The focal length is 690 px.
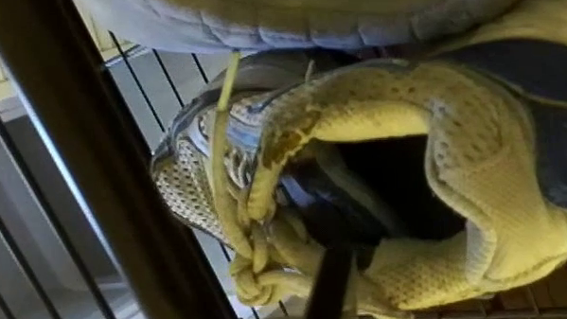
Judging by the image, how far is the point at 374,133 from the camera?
0.682ft

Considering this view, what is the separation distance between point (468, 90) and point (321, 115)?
4.9 cm

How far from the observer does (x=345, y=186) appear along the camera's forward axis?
0.241 m

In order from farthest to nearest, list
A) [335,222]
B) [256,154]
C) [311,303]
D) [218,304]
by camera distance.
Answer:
[335,222] > [256,154] > [218,304] > [311,303]

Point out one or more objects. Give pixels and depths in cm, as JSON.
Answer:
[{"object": "sneaker", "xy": [486, 172], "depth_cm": 16.2}, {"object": "slipper", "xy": [335, 19], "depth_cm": 23.7}]

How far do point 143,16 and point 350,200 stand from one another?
0.103 meters

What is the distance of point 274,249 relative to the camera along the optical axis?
0.791ft

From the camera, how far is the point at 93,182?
14.1 cm

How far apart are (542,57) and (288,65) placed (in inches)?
4.01

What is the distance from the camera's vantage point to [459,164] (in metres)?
0.166

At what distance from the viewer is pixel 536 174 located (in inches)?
6.45

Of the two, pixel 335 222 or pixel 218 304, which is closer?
pixel 218 304

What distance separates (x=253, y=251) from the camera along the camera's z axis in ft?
0.788

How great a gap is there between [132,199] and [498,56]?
10.8cm

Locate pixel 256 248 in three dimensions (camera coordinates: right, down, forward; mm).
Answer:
(-9, 30, 240)

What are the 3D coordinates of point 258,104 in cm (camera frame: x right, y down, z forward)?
(-0.8, -1.8, 23.7)

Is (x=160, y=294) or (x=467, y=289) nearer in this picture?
(x=160, y=294)

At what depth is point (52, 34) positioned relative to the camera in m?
0.139
